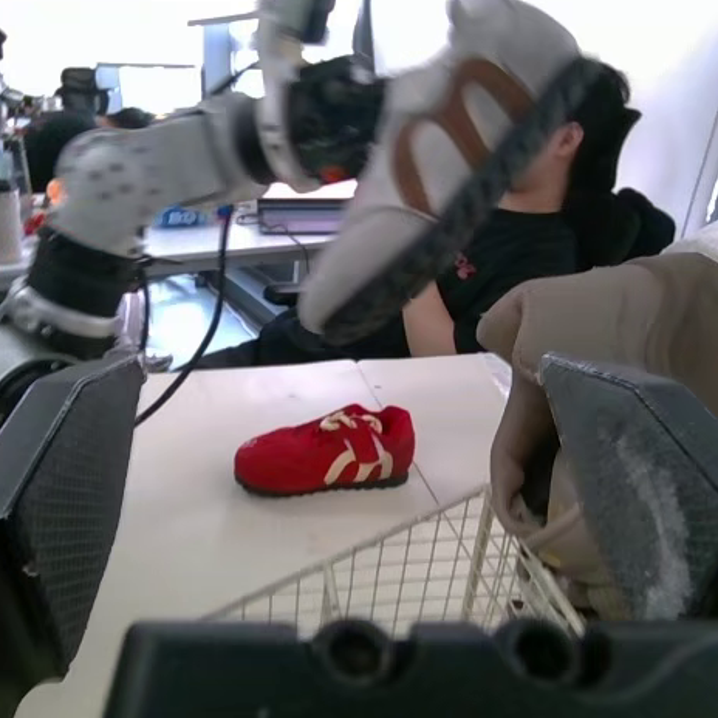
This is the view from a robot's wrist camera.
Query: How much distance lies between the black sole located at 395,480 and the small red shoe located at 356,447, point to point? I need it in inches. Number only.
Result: 2.4
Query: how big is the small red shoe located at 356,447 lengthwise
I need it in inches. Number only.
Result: 6.2
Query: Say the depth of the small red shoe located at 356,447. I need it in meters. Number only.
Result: 0.510
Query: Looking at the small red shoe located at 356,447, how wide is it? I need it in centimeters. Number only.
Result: 6.1
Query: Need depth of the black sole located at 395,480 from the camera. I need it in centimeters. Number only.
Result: 54.4
